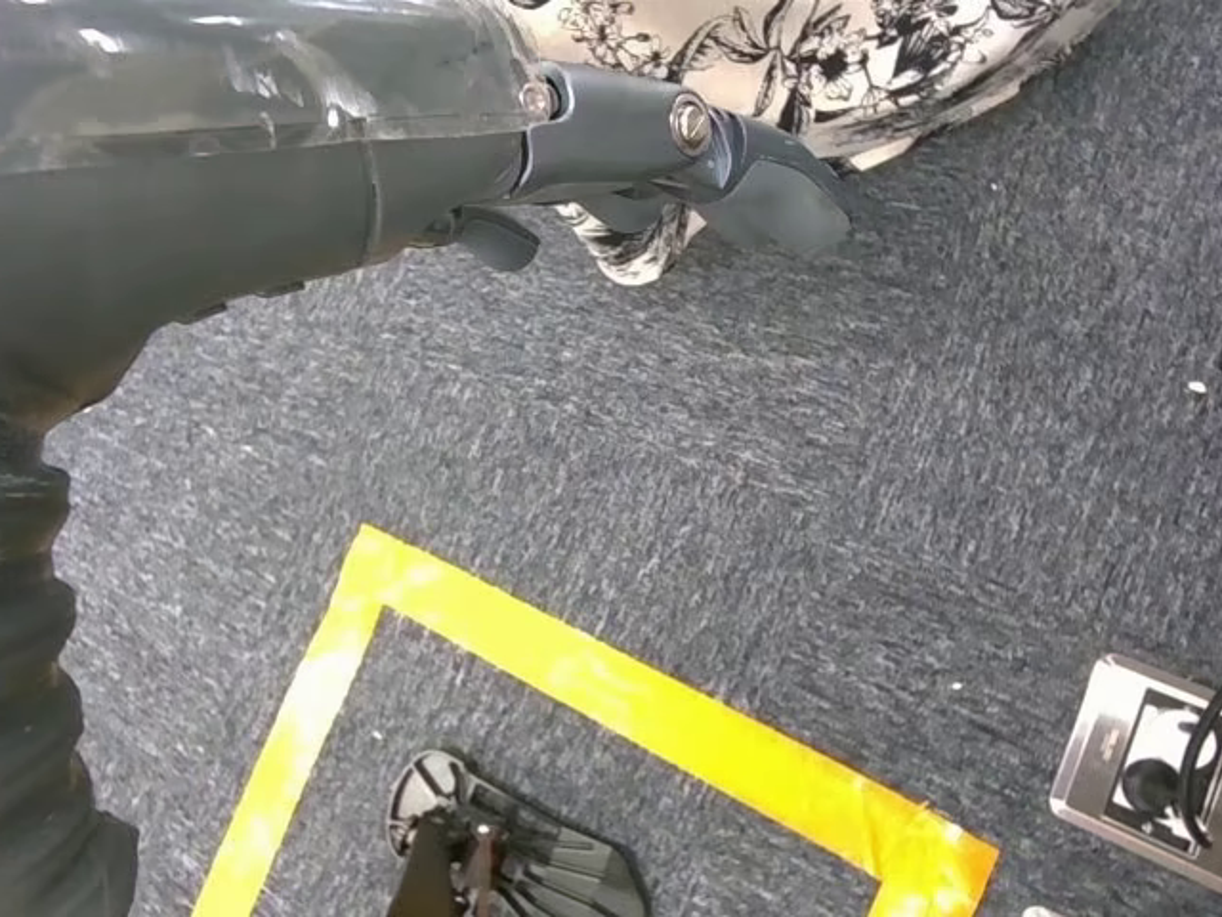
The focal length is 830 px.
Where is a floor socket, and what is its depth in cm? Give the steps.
Position in the image: (1112, 793)
Opposite edges: (1143, 854), (1205, 688)
Size in pixels = √((1205 − 1143)² + (854 − 688)²) = 177 px
True size ≈ 11.2 cm
Distance = focal length × true size ÷ size in pixels = 830 × 11.2 ÷ 177 = 52.5 cm
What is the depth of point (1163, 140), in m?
0.608
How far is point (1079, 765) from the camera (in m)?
0.538
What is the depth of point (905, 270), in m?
0.645
